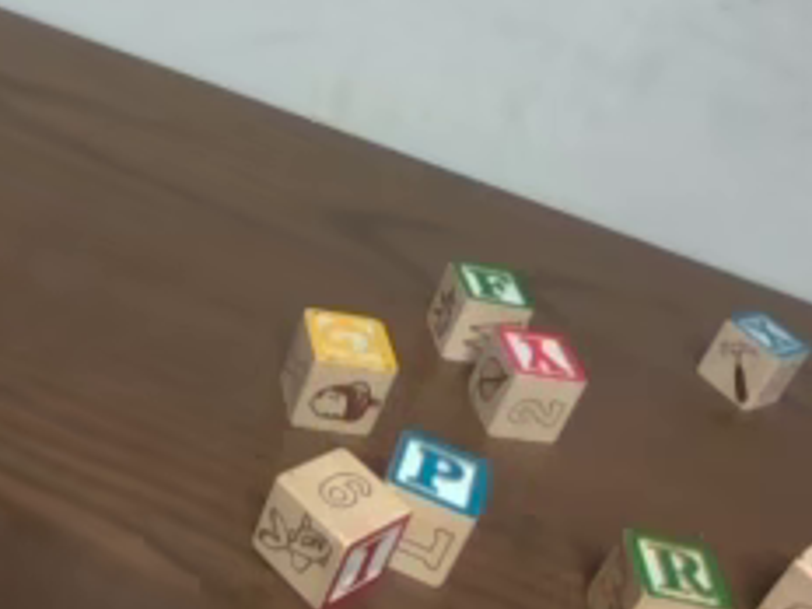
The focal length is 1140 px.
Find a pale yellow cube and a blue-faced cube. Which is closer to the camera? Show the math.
Pale yellow cube: at (337, 372), depth ~ 38.3 cm
Blue-faced cube: at (439, 477), depth ~ 34.5 cm
Compare the depths: 34.5 < 38.3
Closer to the camera: blue-faced cube
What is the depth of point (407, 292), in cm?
49.7
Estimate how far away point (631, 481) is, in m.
0.43
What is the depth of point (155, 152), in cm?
53.2
